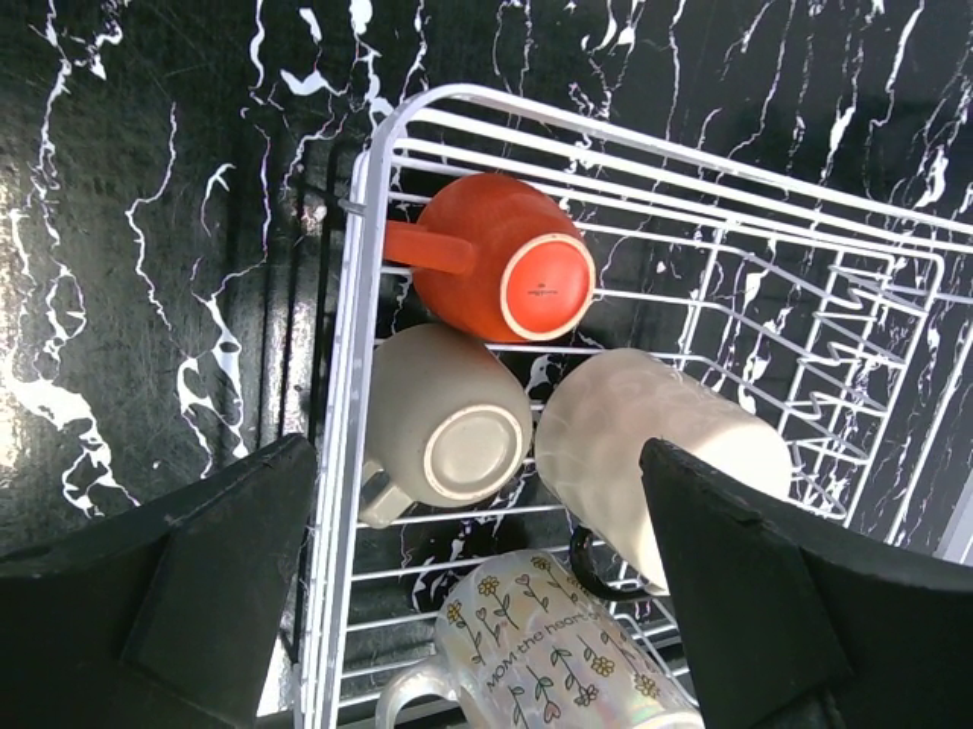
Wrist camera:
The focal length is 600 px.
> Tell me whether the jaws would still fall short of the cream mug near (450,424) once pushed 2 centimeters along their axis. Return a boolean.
True
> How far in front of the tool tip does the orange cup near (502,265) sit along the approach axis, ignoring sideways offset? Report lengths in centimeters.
7.0 centimeters
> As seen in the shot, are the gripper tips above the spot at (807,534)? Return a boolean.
True
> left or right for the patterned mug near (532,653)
Right
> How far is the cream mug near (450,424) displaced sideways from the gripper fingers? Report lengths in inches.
0.5 inches to the left
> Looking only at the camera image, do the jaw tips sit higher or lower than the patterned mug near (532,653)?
Higher
